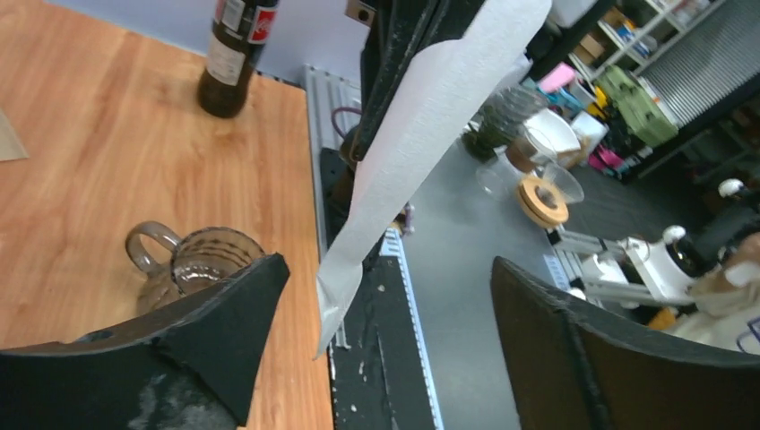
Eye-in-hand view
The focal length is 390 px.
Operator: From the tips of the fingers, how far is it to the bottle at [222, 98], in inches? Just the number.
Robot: 17.7
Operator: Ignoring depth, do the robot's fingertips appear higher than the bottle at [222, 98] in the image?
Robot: no
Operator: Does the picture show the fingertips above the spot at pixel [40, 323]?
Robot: yes
